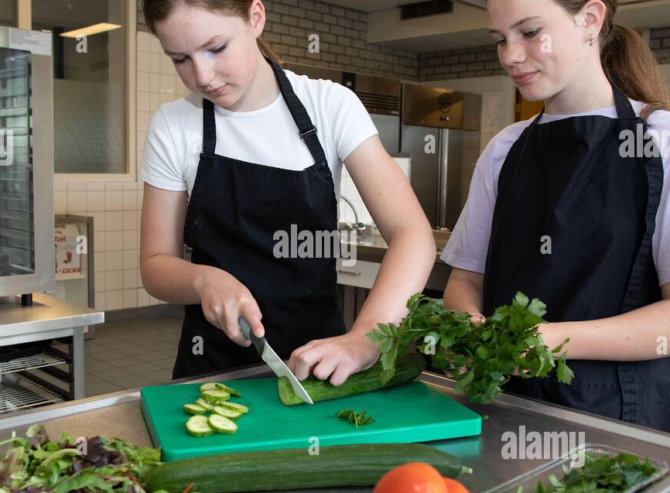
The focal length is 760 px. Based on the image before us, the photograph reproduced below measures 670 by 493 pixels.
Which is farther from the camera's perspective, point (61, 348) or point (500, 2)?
point (61, 348)

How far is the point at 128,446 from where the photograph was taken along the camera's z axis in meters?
1.28

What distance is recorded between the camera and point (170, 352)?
22.5ft

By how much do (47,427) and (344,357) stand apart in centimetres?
63

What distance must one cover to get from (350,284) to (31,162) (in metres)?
2.01

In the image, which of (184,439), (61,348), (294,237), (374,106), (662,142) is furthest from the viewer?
(374,106)

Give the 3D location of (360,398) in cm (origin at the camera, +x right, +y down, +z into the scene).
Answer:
(5, 33, 164)

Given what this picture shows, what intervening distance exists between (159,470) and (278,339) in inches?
37.2

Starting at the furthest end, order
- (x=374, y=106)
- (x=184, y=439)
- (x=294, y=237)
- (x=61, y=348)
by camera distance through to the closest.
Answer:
(x=374, y=106) > (x=61, y=348) > (x=294, y=237) > (x=184, y=439)

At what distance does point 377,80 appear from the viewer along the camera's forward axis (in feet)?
28.4

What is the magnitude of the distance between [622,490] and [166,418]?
2.76 ft

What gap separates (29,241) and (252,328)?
2.17m

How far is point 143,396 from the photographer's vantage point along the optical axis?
162 cm

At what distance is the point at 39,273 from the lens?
3.39 metres

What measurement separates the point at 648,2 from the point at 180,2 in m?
2.16

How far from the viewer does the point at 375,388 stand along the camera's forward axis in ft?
5.49

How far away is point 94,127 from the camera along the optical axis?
7.88m

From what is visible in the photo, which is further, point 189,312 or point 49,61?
point 49,61

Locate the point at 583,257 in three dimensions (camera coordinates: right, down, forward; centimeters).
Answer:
(60, 3, 184)

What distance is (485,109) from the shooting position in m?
10.8

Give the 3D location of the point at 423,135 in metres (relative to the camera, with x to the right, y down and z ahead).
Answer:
(1.09, -1.37, 9.44)

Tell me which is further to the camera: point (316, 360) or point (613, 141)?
point (613, 141)

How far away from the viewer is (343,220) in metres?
5.36
